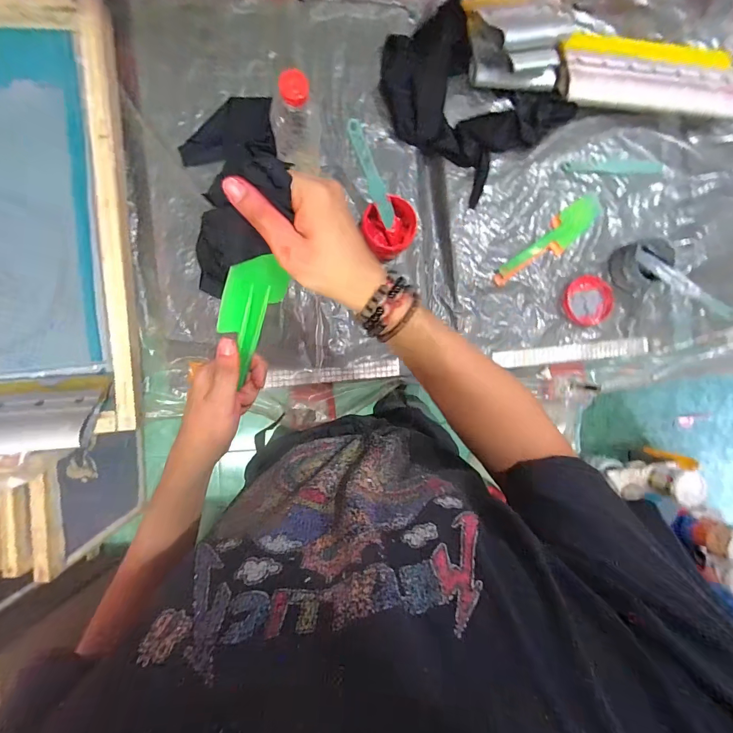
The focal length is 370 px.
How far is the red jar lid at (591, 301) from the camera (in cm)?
70.5
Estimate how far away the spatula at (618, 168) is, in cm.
70.9
